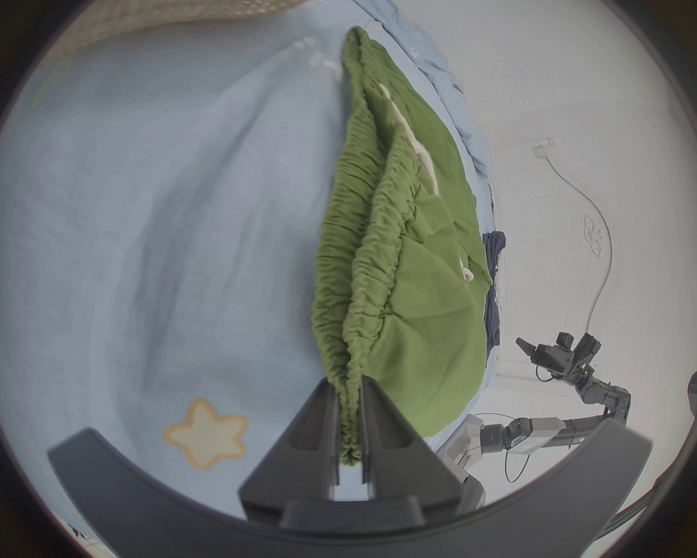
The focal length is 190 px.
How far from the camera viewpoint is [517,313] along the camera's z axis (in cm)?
70.4

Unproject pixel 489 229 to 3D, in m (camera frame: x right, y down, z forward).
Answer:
(0.602, -0.214, 0.675)

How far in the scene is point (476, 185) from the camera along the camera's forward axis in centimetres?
55.7

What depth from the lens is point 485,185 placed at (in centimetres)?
80.0

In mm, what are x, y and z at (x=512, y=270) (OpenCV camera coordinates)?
(832, -46, 769)

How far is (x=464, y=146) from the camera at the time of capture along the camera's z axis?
55.9 centimetres

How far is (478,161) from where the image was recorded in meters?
0.614

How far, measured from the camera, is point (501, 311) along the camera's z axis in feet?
2.510

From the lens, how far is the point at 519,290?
0.721 metres

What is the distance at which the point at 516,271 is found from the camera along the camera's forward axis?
75.1 centimetres

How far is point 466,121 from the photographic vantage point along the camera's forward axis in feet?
1.594

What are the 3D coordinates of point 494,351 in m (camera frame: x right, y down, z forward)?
(0.631, 0.313, 0.657)
